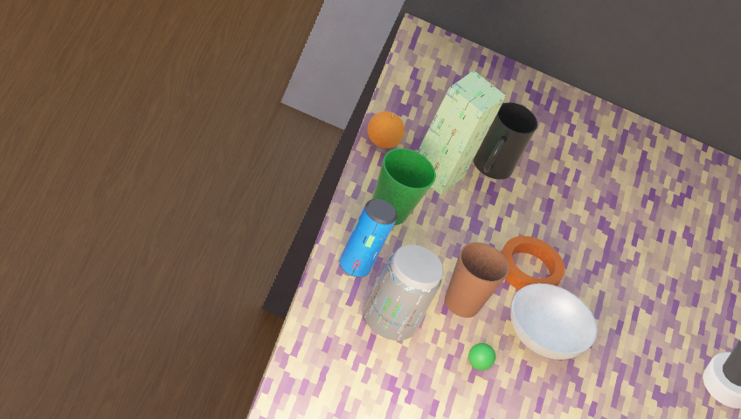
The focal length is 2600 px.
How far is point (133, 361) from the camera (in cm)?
494.9
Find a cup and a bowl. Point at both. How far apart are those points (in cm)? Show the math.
Cup: at (404, 181), depth ≈ 423.1 cm
Bowl: at (552, 321), depth ≈ 417.7 cm
Offset across the image ≈ 32.8 cm
Depth offset = 423.1 - 417.7 = 5.4 cm
Straight-line distance = √(offset across the image² + depth offset²) = √(32.8² + 5.4²) = 33.2 cm
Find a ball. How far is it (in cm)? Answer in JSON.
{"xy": [481, 356], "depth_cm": 402.4}
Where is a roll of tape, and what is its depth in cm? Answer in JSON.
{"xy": [537, 251], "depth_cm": 426.9}
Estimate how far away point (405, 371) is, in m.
4.000
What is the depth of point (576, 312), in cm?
417.5
